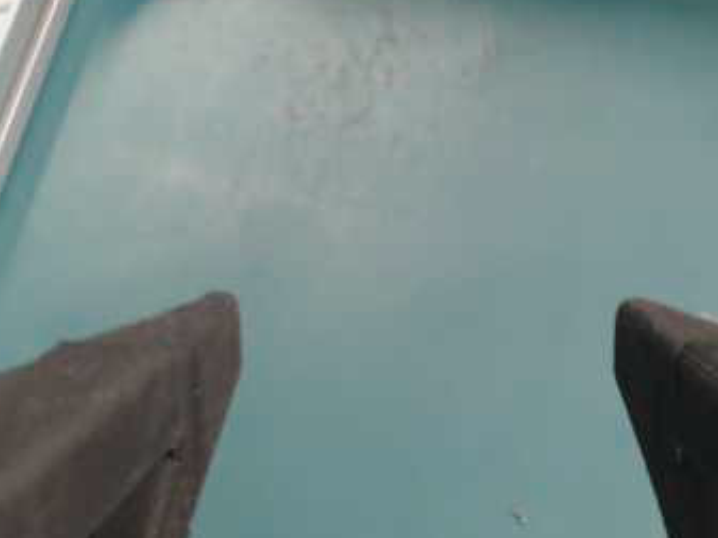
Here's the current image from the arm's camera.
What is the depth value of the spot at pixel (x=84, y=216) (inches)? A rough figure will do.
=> It's 12 inches away.
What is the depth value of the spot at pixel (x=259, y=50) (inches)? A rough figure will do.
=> It's 13 inches away.
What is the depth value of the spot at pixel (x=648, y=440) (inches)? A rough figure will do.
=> It's 6 inches away.
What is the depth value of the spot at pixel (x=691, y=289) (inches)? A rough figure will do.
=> It's 12 inches away.
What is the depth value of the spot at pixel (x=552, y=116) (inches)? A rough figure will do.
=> It's 12 inches away.
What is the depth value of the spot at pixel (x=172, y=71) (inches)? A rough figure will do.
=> It's 12 inches away.
